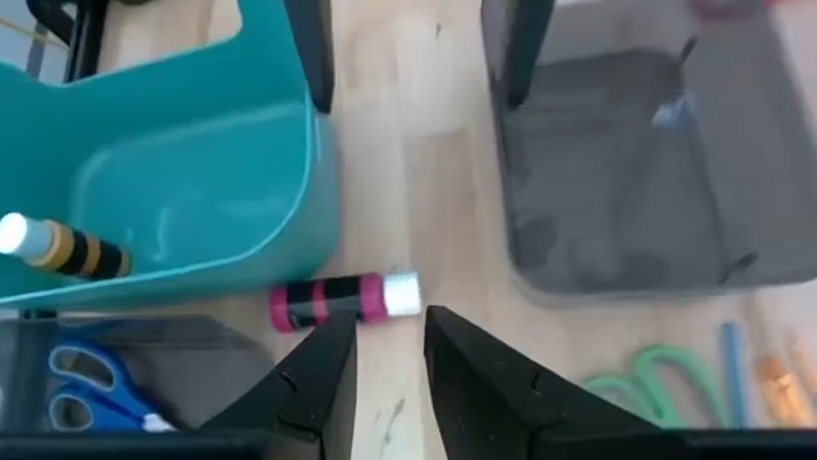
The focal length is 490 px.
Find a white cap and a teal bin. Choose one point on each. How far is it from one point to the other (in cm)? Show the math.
White cap: pixel (401, 284), depth ≈ 31.9 cm
Teal bin: pixel (169, 154), depth ≈ 42.8 cm
Gap across the image ≈ 21.5 cm
Depth gap = 42.8 - 31.9 = 10.9 cm
Straight-line distance = sqrt(gap across the image^2 + depth gap^2) = sqrt(21.5^2 + 10.9^2) = 24.1 cm
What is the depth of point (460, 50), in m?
0.381
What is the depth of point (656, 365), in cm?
28.4
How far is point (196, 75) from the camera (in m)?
0.372
